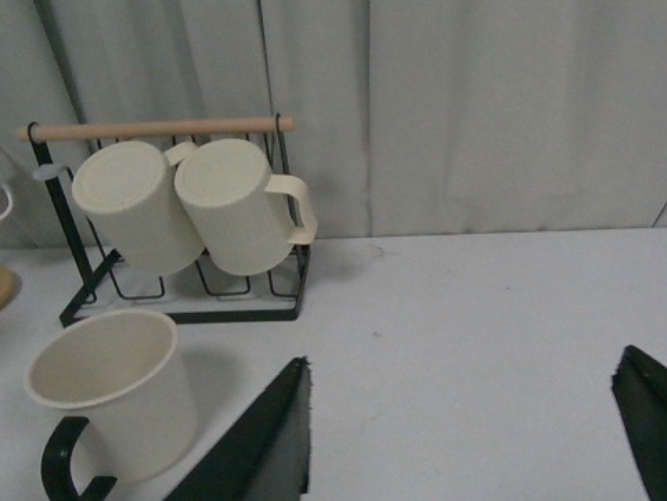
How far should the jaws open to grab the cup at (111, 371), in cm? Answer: Approx. 8.2 centimeters
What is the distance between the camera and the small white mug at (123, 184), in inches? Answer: Approx. 16.7 inches
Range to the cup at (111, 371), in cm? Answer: Approx. 39.8 centimeters
